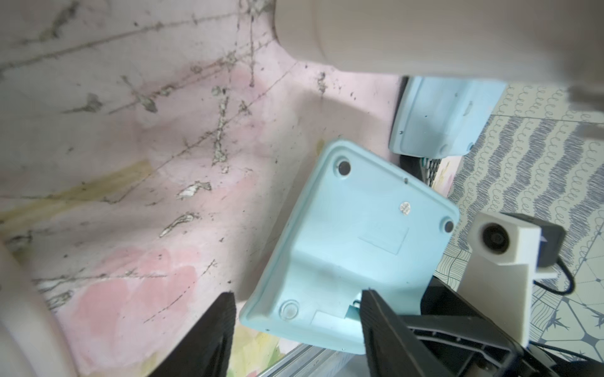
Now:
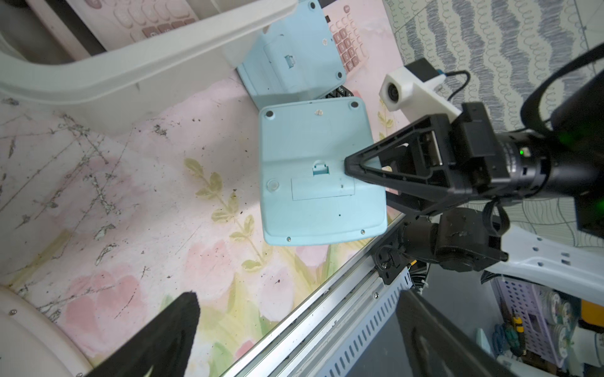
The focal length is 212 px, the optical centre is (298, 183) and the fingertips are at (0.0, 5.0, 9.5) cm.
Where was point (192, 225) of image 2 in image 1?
[282, 226]
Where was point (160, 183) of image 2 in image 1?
[285, 154]
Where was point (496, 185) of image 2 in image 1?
out of view
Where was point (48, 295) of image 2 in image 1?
[65, 263]
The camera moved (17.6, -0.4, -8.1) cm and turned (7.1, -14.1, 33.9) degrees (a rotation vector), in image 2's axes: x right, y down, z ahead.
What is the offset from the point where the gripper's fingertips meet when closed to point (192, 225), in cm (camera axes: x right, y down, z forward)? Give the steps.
In image 1: (282, 226)
Lens distortion: small
Without the rotation = (282, 226) rotated by (-7.1, 14.1, -33.9) degrees = (368, 240)
Shift in x = 368 - 192 = 176 px
Pixels from centre = 368 - 298 = 70 px
Depth = (focal length * move right - pixels from centre * move ahead) / shift = (212 * 17.6 - 70 * (-8.1)) / 176 = (3731.2 - (-567)) / 176 = 4298.2 / 176 = 24.4 cm
Right of the camera ≈ -12.1 cm
Down from the camera ≈ 4.5 cm
From the fingertips = (right, down, depth) - fingertips = (-12.1, 4.5, 24.4) - (0.0, 5.0, 9.5) = (-12.1, -0.5, 14.9) cm
Would closing now pinch that exact spot? no
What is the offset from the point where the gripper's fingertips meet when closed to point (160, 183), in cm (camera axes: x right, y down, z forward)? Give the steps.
In image 1: (285, 154)
Lens distortion: small
Without the rotation = (285, 154) rotated by (-7.1, 14.1, -33.9) degrees = (328, 176)
Shift in x = 328 - 160 = 168 px
Pixels from centre = 328 - 298 = 30 px
Depth = (focal length * move right - pixels from centre * move ahead) / shift = (212 * 17.6 - 30 * (-8.1)) / 168 = (3731.2 - (-243)) / 168 = 3974.2 / 168 = 23.7 cm
Right of the camera = (x - centre x) * depth / focal length = (160 - 298) * 23.7 / 212 = -15.4 cm
Down from the camera = (y - centre y) * depth / focal length = (183 - 183) * 23.7 / 212 = 0.0 cm
From the fingertips = (right, down, depth) - fingertips = (-15.4, 0.0, 23.7) - (0.0, 5.0, 9.5) = (-15.4, -5.0, 14.2) cm
Would closing now pinch that exact spot? no
